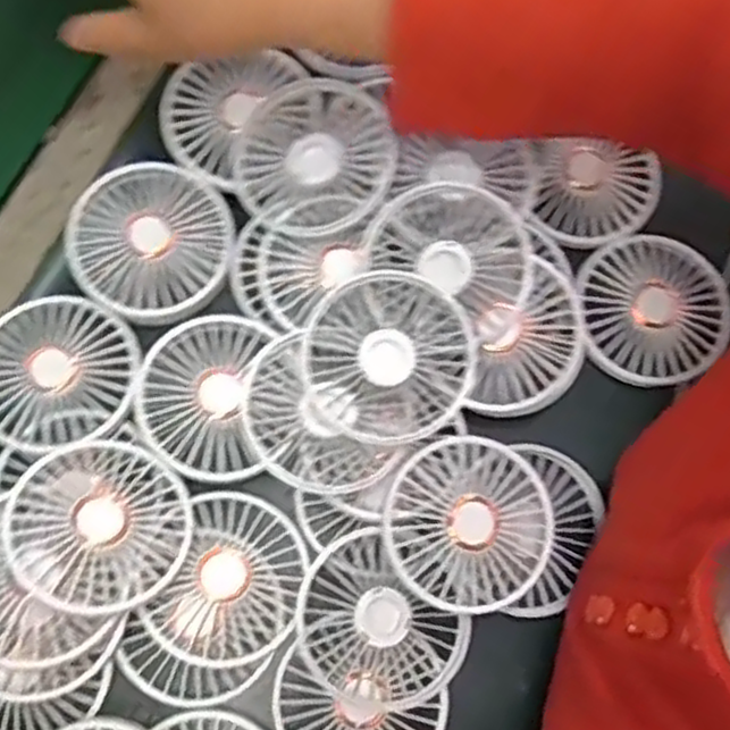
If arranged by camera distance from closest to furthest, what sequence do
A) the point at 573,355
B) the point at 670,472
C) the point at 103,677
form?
the point at 670,472 < the point at 103,677 < the point at 573,355

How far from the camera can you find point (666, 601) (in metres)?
0.307

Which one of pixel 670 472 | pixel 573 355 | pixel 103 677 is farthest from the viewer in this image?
pixel 573 355

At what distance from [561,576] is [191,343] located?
23.6 centimetres

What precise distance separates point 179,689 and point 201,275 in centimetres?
22.1

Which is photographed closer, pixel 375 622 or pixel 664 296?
pixel 375 622

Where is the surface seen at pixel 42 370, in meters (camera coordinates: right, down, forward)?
(-0.171, 0.003, 0.430)

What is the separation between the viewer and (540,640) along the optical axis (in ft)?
1.382

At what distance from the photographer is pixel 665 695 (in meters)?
0.284

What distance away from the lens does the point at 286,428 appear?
42.9 cm

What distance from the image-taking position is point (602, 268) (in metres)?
0.477

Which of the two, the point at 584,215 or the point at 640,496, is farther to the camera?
the point at 584,215

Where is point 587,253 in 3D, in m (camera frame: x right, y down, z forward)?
(0.130, -0.065, 0.486)

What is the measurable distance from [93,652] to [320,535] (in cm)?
12.8

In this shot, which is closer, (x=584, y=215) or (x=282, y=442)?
(x=282, y=442)

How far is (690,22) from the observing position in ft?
1.177

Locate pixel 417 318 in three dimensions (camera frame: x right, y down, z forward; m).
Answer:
(0.028, -0.025, 0.449)

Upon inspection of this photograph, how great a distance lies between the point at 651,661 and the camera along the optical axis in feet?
0.985

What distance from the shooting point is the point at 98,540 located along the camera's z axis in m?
0.390

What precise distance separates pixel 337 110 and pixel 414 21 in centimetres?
9.5

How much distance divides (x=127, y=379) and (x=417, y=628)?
0.201 m

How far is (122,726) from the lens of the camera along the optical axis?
387mm

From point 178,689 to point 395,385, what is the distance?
194 millimetres
